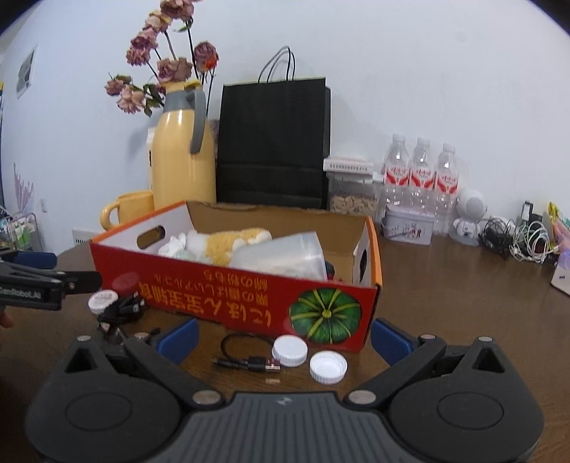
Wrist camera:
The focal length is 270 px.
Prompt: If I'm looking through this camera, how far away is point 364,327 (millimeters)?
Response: About 204 mm.

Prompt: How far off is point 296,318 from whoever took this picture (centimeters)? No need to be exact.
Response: Its depth is about 22 cm.

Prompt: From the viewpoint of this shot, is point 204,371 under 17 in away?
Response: Yep.

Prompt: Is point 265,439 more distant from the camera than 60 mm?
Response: Nope.

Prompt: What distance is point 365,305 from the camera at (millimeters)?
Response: Approximately 196 mm.

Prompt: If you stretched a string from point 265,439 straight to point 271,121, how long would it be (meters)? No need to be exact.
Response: roughly 0.58 m

